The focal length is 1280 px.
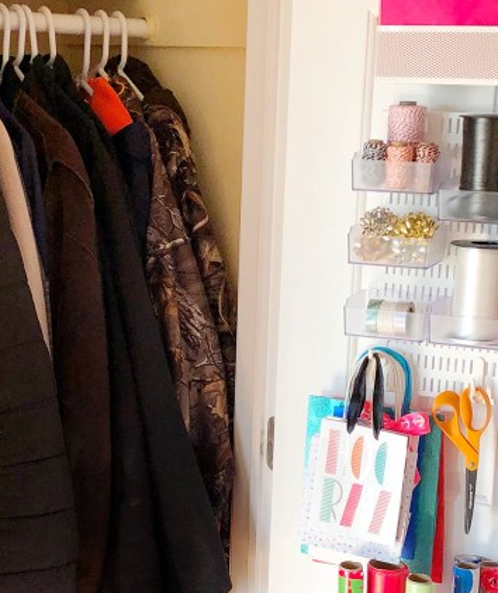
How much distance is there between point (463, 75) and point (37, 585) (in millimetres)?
925

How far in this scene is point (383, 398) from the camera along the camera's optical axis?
1.82m

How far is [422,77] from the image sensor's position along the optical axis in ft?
5.47

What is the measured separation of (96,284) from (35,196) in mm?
162

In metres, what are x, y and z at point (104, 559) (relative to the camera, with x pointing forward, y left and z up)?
(2.00, 0.23, -0.42)

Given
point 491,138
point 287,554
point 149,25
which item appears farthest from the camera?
point 149,25

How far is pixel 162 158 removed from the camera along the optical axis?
2.20 meters

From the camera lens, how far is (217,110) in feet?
7.46

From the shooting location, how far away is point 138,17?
238 cm

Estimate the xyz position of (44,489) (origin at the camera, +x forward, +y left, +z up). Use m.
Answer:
(1.83, 0.29, -0.28)

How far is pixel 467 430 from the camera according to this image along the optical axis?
1782mm

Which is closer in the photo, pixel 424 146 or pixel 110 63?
pixel 424 146

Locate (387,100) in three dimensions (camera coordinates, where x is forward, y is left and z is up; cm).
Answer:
(182, -19, 27)

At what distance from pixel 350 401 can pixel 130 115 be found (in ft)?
2.18

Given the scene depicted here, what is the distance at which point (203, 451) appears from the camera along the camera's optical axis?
216cm

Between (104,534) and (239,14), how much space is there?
890 millimetres

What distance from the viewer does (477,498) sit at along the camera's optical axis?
180 centimetres

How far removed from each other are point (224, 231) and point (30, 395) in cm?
57

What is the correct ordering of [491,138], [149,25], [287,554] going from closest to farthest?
1. [491,138]
2. [287,554]
3. [149,25]

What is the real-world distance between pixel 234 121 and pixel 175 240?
0.82 feet

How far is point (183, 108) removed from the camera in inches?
91.7

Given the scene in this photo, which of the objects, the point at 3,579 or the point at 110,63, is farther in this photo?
the point at 110,63
